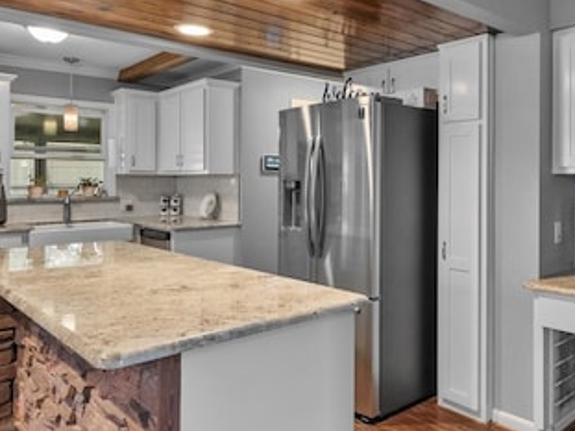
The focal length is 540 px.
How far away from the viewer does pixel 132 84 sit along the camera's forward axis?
6170mm

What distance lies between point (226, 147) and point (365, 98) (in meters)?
2.26

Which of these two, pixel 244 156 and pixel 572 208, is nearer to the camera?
pixel 572 208

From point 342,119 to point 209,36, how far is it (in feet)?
3.34

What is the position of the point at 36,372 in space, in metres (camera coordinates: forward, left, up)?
(2.56, 1.03, -0.65)

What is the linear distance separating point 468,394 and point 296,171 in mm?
1761

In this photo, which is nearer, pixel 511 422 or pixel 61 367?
pixel 61 367

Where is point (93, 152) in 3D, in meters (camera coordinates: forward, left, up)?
(6.08, 1.98, 0.68)

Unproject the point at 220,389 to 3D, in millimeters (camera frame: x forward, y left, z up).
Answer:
(1529, 163, -458)

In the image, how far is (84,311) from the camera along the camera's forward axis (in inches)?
67.1

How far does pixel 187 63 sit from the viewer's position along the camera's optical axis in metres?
5.26

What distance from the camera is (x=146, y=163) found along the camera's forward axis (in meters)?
5.98

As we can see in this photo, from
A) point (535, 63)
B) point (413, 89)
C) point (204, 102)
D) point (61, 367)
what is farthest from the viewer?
point (204, 102)

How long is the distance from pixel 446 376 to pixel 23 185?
4.52 metres

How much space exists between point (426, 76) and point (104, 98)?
3.77 metres

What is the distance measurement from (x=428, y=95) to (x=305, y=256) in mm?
1318

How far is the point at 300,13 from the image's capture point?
289cm

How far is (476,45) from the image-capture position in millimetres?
2958

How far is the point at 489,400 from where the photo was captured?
3031 mm

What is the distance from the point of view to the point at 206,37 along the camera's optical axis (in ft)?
11.7

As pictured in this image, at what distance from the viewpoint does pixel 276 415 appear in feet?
5.35

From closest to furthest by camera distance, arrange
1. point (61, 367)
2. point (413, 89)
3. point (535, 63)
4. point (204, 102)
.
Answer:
1. point (61, 367)
2. point (535, 63)
3. point (413, 89)
4. point (204, 102)

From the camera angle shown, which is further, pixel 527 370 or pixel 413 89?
pixel 413 89
